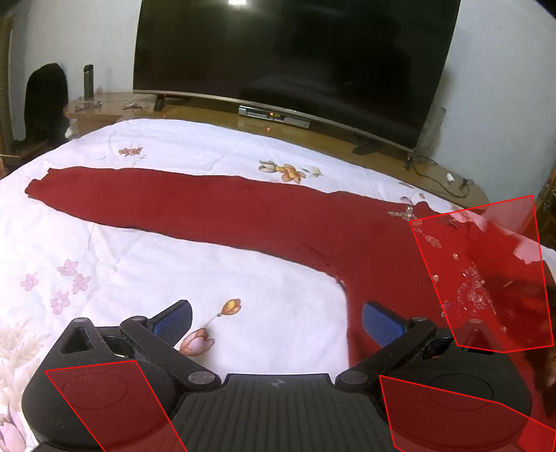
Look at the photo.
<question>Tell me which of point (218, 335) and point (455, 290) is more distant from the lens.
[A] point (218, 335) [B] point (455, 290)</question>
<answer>B</answer>
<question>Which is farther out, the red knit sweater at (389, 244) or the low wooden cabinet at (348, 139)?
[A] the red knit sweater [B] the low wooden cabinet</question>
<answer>B</answer>
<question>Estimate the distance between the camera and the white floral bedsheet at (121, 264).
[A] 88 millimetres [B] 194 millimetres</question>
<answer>B</answer>
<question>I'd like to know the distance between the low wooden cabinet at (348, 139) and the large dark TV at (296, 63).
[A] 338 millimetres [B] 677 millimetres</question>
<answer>A</answer>
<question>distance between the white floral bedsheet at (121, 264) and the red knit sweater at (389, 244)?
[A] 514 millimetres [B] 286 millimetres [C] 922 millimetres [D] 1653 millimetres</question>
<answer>B</answer>
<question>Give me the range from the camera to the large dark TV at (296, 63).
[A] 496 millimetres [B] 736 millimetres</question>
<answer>B</answer>
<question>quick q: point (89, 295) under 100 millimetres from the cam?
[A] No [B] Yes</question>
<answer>A</answer>
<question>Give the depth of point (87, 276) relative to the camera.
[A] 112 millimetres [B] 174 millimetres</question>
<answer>B</answer>
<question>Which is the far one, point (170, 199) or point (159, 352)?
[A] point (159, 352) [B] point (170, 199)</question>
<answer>B</answer>
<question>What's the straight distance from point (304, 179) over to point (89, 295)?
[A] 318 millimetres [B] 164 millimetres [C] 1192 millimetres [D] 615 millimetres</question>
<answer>A</answer>
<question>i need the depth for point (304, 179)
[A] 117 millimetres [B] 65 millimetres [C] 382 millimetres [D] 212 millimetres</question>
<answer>C</answer>
